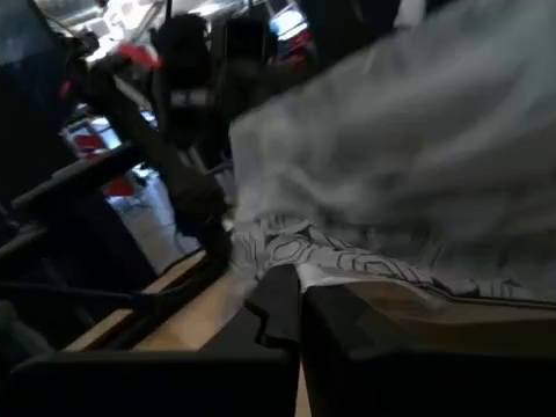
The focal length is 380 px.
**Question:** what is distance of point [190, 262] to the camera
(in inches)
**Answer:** Depth: 27.8 in.

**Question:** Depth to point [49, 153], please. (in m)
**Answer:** Somewhere near 2.088 m.

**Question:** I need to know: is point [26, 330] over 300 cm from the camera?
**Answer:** no

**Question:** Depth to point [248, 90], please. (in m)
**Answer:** Somewhere near 0.323 m.

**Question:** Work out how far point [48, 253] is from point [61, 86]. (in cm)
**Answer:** Best guess: 43.1 cm.

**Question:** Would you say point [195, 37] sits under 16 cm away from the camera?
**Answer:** no

